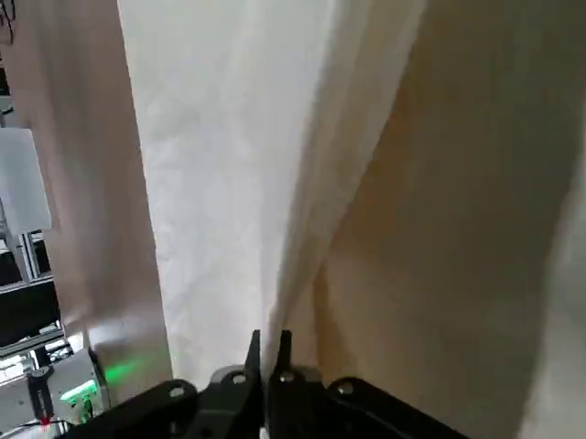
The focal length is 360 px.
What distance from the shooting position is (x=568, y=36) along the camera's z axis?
102mm

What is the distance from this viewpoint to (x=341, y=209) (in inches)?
6.74

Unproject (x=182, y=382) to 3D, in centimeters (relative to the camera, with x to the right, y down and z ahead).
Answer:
(-3.4, 4.9, 10.7)

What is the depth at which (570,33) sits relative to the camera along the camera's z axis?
0.102 metres

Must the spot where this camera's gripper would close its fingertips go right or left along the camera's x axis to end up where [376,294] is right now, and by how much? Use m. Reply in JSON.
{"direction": "right", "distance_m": 0.050}

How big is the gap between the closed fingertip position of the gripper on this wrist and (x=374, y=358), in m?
0.062

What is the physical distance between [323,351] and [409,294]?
7.9 centimetres

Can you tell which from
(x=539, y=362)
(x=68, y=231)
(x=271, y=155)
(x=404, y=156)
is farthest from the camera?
(x=68, y=231)

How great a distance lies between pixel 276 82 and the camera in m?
0.202

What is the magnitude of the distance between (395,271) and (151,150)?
11.01 inches

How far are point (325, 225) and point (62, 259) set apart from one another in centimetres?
114.8

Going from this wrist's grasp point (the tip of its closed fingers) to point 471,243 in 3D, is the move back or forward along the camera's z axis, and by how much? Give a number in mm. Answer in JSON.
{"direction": "back", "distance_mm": 20}

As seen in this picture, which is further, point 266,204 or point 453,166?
point 266,204

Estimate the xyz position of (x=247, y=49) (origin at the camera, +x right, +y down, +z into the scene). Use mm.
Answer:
(-28, -105, 215)

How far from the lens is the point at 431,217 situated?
146 millimetres

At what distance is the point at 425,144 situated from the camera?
0.468ft

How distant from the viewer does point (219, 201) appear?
10.78 inches

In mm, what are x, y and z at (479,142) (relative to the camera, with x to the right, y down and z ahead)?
(66, -28, 126)

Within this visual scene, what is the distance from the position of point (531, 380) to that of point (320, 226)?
9.9 centimetres

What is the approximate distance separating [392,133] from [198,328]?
27.3cm

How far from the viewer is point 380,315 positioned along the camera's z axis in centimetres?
17.8

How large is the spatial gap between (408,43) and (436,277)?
0.316ft

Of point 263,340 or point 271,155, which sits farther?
point 271,155

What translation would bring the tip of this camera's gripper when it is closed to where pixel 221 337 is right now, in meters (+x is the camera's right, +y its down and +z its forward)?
(-0.057, 0.050, 0.161)

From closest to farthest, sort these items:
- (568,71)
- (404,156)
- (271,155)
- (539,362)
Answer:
(568,71)
(539,362)
(404,156)
(271,155)

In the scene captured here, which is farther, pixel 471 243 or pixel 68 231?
pixel 68 231

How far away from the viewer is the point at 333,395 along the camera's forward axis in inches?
4.02
